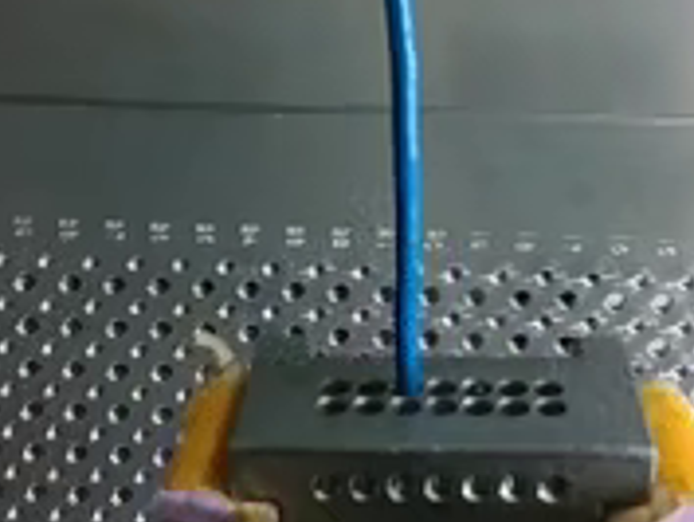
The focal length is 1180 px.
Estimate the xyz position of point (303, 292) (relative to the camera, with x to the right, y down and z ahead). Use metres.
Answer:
(-0.019, 0.014, 0.519)

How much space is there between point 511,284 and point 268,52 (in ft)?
0.468

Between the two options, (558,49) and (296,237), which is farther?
(296,237)

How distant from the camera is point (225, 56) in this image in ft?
1.634

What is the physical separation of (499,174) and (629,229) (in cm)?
6.0

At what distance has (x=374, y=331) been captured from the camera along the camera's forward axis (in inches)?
20.45

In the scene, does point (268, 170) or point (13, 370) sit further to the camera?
point (13, 370)

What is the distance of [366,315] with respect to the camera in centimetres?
51.9

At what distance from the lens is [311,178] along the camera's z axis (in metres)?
0.506

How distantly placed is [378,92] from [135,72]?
10.3 cm

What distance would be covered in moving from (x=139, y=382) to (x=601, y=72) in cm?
24.5

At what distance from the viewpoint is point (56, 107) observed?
1.684ft

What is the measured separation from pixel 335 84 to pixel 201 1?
0.064m

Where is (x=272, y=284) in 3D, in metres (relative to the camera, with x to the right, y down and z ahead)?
(-0.032, 0.010, 0.520)

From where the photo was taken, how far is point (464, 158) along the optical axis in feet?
1.625

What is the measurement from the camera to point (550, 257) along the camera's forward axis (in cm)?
50.1

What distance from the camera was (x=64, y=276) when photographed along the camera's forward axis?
20.92 inches

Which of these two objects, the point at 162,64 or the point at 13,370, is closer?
the point at 162,64

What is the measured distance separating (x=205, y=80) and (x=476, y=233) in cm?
13.2

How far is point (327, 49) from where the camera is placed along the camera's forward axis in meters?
0.491

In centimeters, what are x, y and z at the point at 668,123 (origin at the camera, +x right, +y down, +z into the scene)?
(13.3, -5.7, 48.1)
